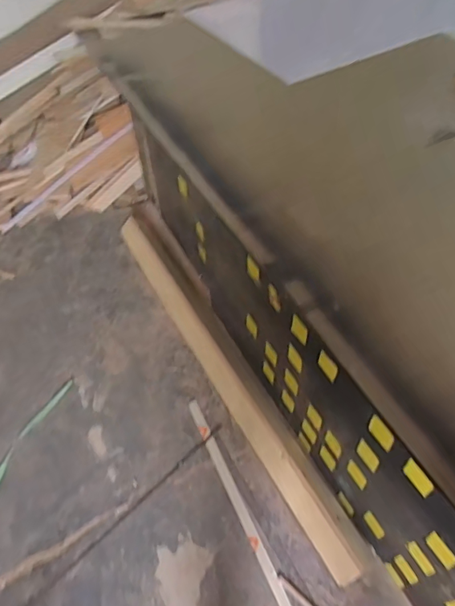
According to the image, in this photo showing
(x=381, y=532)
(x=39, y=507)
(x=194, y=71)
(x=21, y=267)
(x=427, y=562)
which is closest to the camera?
(x=427, y=562)

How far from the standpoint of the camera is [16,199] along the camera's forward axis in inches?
90.86

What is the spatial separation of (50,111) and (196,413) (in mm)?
2010

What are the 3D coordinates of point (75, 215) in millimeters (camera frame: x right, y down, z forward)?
(-758, -436, 2246)

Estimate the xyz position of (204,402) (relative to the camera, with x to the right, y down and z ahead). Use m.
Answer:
(-0.083, 0.359, 1.624)

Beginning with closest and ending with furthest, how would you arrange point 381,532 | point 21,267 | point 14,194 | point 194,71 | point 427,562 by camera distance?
point 427,562
point 381,532
point 194,71
point 21,267
point 14,194

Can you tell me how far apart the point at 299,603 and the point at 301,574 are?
0.231ft

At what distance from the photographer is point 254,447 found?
150.2 centimetres

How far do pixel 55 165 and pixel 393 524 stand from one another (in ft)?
7.130

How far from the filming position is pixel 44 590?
4.157 feet

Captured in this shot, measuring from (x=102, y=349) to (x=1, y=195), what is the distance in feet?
3.707

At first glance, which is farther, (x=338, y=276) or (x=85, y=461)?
(x=85, y=461)

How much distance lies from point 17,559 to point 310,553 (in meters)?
0.865

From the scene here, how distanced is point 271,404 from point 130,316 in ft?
2.332

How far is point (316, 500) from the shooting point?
4.384ft

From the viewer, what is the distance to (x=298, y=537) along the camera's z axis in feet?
4.439

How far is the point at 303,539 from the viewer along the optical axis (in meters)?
1.348

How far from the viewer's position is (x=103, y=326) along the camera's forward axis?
6.078ft

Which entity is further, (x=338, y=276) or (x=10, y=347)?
(x=10, y=347)

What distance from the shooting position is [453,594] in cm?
101.3

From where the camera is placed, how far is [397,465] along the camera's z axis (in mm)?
959

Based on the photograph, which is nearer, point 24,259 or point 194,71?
point 194,71

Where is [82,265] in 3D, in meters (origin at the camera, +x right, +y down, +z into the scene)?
(-0.651, -0.170, 2.021)
